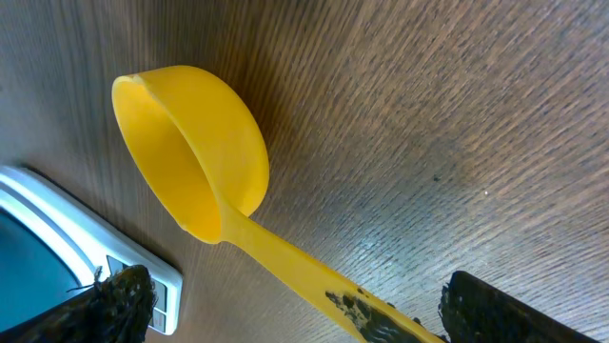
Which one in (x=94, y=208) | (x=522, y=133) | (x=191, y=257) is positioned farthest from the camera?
(x=94, y=208)

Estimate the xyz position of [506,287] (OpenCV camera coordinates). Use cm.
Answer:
(7.6, 4.3, 11.4)

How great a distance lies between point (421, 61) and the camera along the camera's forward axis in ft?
0.274

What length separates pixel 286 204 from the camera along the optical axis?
0.470ft

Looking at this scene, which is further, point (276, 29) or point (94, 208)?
point (94, 208)

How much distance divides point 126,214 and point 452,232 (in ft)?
0.748

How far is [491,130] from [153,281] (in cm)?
25.5

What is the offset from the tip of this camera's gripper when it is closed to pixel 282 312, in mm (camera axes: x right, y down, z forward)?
(-13, 61, 115)

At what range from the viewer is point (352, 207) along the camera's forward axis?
0.413ft

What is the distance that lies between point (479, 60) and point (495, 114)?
16 millimetres

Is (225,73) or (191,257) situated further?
(191,257)

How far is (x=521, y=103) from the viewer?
0.079 metres

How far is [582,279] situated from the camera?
9.9cm

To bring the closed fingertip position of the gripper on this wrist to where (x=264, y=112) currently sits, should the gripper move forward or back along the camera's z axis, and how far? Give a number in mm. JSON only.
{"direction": "forward", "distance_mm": 24}

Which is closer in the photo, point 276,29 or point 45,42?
point 276,29

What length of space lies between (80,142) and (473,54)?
228mm

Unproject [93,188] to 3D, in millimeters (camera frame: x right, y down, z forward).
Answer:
(-160, 13, 236)

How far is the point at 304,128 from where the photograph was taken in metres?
0.114

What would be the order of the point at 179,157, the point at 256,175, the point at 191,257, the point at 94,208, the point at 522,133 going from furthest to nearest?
the point at 94,208
the point at 191,257
the point at 179,157
the point at 256,175
the point at 522,133

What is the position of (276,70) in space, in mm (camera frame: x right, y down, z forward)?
(-9, -34, 106)

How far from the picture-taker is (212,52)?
0.371ft

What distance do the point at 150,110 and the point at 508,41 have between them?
127 millimetres

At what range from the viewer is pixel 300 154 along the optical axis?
12.2 centimetres

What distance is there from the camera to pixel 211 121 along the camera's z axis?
9.9 centimetres

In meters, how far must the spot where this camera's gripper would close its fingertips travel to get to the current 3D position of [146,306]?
0.047

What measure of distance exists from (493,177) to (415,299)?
7.5cm

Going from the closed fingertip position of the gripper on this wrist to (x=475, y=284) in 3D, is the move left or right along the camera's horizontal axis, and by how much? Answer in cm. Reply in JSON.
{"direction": "right", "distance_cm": 4.6}
